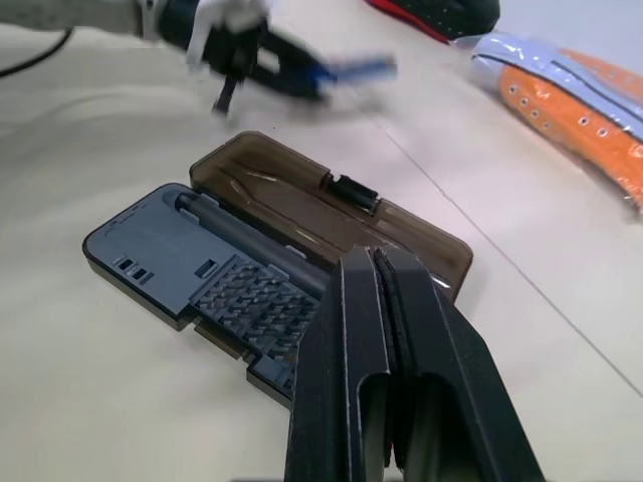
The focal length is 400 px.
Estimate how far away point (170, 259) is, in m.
0.225
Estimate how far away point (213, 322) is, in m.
0.206
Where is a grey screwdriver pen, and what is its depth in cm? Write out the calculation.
Location: (264, 250)
Edges: (245, 253), (259, 232)
Span in pixels = √((259 - 245)² + (253 - 232)²) = 25 px
Actual span ≈ 1.6 cm
Depth = focal length × actual span / span in pixels = 400 × 1.6 / 25 = 25.6 cm
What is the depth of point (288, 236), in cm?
25.8
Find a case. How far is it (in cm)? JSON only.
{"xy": [233, 253], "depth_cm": 23.9}
